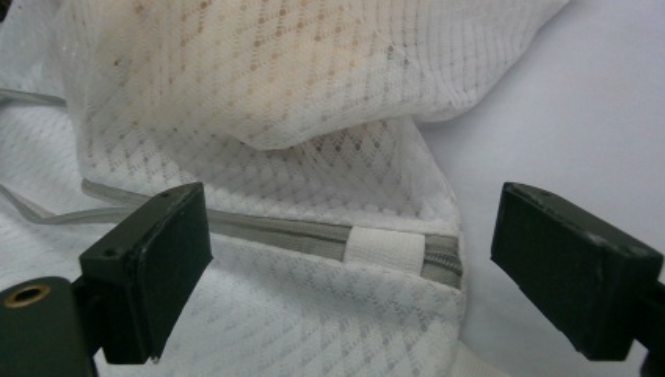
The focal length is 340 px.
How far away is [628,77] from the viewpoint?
0.171 meters

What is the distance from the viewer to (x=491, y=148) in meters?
0.159

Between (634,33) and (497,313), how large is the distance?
180mm

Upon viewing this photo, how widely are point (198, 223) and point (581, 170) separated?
155 millimetres

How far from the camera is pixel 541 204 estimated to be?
0.083 m

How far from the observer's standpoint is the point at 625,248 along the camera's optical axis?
65mm

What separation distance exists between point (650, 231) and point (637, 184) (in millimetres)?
22

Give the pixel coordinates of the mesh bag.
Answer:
(300, 95)

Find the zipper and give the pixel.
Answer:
(314, 236)

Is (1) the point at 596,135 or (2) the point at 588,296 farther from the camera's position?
(1) the point at 596,135

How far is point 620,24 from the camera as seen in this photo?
0.191m

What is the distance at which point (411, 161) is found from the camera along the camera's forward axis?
0.148m

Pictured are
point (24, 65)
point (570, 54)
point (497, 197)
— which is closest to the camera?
point (497, 197)

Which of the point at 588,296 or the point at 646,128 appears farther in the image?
the point at 646,128

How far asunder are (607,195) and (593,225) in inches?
3.45

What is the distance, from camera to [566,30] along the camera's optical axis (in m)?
0.194

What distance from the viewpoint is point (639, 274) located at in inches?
2.52

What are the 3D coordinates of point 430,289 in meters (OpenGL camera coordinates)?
(0.036, -0.037, -0.124)

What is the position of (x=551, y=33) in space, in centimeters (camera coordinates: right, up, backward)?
(12.6, 8.9, -19.4)
